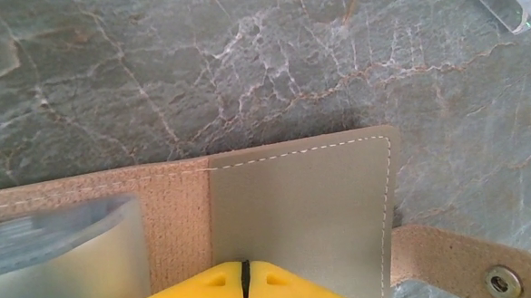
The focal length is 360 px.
1. Sighting down the gripper, is the strap within 0.04 m of that line?
no
2. Depth estimate for the strap, please. In m, please. No need to be exact.
0.11 m
